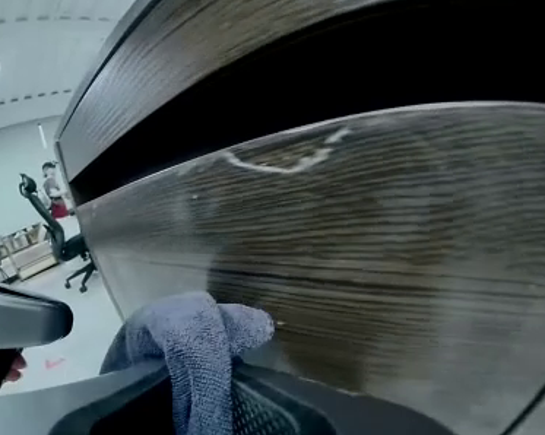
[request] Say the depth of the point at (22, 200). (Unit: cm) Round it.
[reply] 212 centimetres
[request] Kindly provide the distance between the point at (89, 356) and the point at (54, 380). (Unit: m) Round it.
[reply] 0.22 metres
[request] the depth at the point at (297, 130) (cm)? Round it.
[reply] 8 centimetres
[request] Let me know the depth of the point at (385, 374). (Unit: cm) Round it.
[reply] 9 centimetres
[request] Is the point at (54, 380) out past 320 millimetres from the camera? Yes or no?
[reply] yes
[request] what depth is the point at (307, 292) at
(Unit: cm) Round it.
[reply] 10 centimetres
